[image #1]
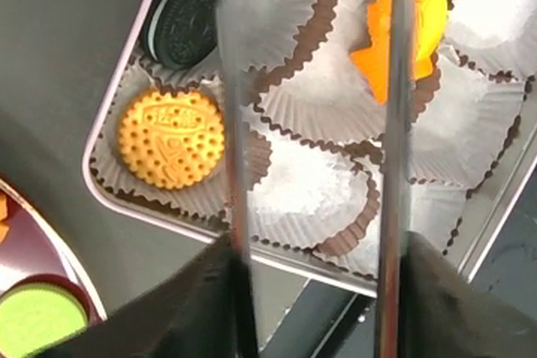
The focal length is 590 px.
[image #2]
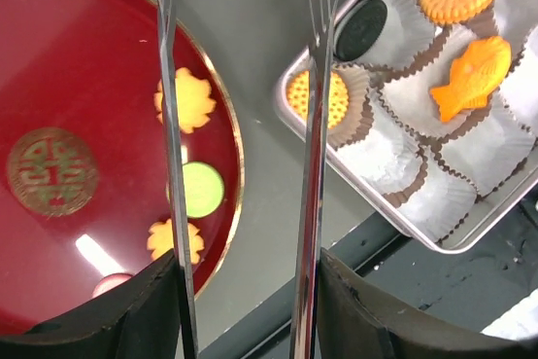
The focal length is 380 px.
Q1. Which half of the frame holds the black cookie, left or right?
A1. Right

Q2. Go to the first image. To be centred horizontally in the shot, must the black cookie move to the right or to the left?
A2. Right

